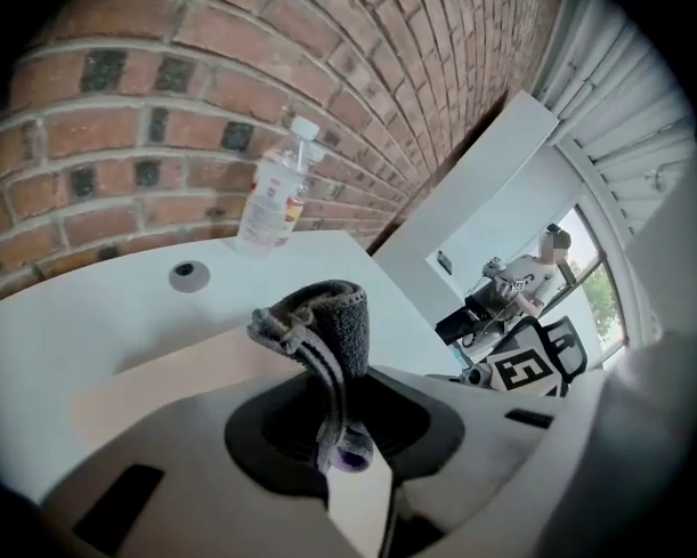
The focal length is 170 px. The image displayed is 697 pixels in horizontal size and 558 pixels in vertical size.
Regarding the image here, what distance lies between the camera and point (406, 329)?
0.420 metres

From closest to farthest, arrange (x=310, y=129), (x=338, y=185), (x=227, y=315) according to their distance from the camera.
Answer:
(x=310, y=129) < (x=227, y=315) < (x=338, y=185)

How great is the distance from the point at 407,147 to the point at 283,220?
1.651 feet

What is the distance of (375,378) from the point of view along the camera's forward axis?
8.3 centimetres

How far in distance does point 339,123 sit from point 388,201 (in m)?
0.527

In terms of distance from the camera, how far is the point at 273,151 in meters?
0.175

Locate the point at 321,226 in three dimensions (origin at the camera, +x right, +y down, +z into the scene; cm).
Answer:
(-8.6, -16.7, 52.7)

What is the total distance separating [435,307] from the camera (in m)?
1.002

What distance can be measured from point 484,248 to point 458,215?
1.120 m

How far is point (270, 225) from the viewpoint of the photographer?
241 millimetres

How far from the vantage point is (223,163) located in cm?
18.6

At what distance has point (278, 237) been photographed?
313 mm

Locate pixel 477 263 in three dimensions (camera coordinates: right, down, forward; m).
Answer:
(1.396, -0.177, 1.629)

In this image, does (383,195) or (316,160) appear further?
(383,195)

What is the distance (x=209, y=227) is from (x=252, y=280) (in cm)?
13.1

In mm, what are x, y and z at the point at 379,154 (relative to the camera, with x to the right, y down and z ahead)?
(89, -349, 421)

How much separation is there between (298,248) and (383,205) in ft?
1.779

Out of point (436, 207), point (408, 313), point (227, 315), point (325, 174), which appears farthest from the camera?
point (436, 207)

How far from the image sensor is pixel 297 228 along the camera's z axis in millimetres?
440

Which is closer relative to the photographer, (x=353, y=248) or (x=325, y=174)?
(x=325, y=174)

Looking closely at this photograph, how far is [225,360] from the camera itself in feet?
0.398

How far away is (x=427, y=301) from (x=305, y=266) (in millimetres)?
900

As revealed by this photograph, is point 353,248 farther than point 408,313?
Yes
